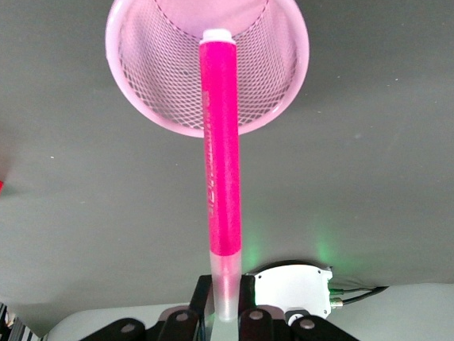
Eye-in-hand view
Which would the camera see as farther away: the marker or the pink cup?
pink cup
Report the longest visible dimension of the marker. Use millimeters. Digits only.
130
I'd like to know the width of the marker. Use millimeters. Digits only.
14
